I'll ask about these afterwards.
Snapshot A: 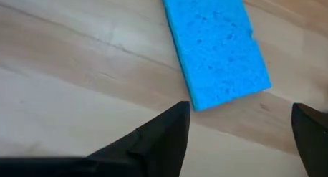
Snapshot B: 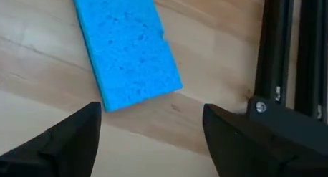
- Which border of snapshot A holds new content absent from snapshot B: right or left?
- Left
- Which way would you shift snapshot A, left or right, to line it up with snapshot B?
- Left
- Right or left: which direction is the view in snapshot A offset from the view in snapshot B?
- Left
